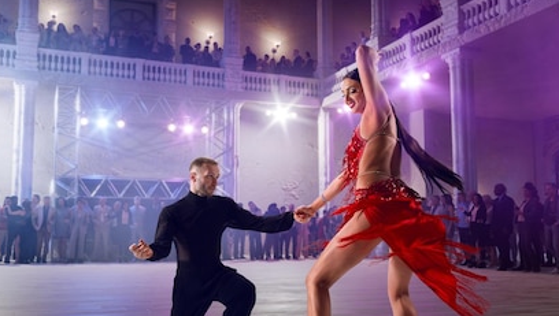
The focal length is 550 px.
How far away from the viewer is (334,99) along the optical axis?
19.7m

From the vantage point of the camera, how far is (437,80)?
16246 millimetres

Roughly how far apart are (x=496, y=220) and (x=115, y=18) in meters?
15.7

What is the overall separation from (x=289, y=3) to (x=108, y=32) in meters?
7.59

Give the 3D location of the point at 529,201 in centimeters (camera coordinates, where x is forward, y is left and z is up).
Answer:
(1044, -462, -82)

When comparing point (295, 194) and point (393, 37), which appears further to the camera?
point (295, 194)

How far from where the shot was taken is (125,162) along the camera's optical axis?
61.8 ft

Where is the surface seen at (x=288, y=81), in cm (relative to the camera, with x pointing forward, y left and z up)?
(2014, -31, 276)

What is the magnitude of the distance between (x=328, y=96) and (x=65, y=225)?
10.6 metres

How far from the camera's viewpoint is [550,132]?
2046cm

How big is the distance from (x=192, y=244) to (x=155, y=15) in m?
19.6

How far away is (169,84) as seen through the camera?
18.2m

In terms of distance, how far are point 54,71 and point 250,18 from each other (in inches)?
335

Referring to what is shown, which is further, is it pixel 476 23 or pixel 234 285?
pixel 476 23

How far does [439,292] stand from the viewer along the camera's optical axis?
2479 mm

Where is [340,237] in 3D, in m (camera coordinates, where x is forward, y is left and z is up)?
(2.42, -0.26, -0.35)

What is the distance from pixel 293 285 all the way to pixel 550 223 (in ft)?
17.9

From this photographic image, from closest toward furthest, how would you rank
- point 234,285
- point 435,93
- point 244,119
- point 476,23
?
point 234,285, point 476,23, point 435,93, point 244,119

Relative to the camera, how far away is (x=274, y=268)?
444 inches

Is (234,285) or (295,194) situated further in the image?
(295,194)

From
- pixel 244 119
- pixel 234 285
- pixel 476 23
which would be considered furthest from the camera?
pixel 244 119

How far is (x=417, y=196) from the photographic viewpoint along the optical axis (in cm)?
256

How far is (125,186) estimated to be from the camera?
18.4m
